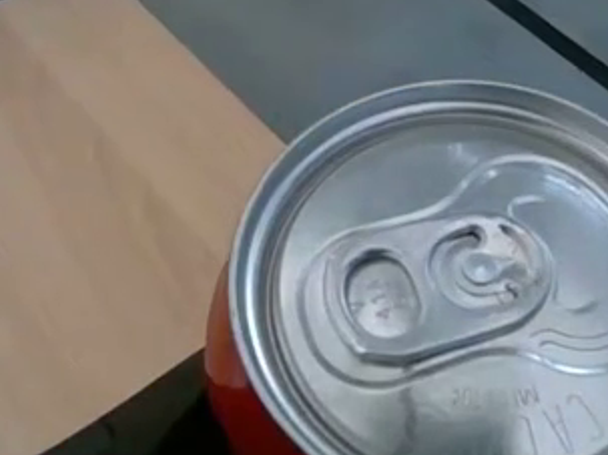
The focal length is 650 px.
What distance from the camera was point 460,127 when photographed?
0.083m

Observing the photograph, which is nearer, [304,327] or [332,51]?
[304,327]

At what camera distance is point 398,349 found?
0.068 meters

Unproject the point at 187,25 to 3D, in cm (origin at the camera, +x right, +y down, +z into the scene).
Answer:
(-27.1, -48.4, 164.0)

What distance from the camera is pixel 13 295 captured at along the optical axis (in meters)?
0.217

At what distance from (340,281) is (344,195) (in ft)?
0.038

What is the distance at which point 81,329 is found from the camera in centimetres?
21.1

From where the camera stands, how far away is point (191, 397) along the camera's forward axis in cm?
8.3

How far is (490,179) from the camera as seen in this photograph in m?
0.078

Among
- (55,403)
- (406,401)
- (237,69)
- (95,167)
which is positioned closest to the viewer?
(406,401)

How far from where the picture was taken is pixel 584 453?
0.063 m

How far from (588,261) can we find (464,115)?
2.5 centimetres

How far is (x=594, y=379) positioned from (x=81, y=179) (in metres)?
0.208

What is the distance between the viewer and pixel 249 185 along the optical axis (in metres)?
0.238

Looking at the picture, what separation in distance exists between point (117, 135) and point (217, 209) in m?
0.050

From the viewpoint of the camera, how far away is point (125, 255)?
0.224 metres

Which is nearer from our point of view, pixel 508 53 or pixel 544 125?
pixel 544 125

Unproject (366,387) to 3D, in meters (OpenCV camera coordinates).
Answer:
(0.007, 0.017, 0.067)

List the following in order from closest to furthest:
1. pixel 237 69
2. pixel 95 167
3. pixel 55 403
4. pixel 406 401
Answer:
1. pixel 406 401
2. pixel 55 403
3. pixel 95 167
4. pixel 237 69

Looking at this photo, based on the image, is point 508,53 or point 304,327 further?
point 508,53

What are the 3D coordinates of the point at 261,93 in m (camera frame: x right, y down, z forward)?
(-0.090, -0.305, 1.532)

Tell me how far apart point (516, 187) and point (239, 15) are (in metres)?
1.670

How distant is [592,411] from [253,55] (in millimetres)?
1593
